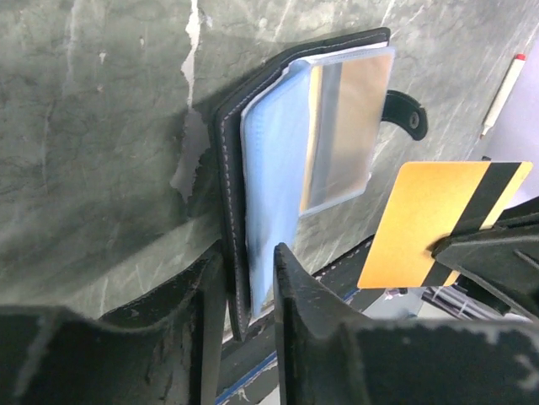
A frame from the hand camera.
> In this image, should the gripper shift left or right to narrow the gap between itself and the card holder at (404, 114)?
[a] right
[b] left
a
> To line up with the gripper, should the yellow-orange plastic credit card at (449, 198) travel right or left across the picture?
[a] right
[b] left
b
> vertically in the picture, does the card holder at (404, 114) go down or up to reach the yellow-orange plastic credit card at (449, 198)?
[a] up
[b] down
b
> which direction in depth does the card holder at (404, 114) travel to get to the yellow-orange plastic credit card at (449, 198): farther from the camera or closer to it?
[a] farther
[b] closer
b
